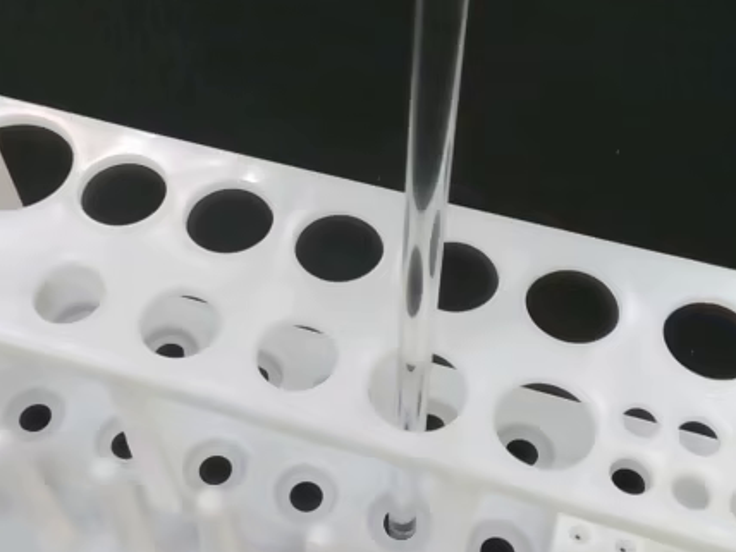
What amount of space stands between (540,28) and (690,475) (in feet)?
0.825

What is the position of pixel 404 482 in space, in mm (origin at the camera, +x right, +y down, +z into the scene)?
(11, 62, 312)

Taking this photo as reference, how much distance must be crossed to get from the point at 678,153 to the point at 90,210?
0.741ft

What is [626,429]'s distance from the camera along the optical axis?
0.775 ft

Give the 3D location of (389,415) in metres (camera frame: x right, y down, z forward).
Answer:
(0.005, 0.032, 0.239)

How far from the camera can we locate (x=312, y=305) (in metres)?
0.246

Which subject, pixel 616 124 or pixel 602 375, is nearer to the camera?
pixel 602 375

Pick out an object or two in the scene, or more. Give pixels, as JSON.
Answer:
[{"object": "rack", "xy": [284, 446]}]

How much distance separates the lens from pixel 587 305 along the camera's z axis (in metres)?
0.364

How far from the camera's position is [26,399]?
32.8 centimetres

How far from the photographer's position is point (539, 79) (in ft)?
1.375

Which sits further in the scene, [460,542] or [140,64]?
[140,64]

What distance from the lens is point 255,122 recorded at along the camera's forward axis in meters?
0.402

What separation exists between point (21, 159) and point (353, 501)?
0.185 meters

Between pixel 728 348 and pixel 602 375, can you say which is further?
pixel 728 348

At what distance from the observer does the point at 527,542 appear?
0.999 ft

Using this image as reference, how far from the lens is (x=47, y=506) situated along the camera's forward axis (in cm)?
28.0

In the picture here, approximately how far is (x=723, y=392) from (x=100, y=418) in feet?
0.606
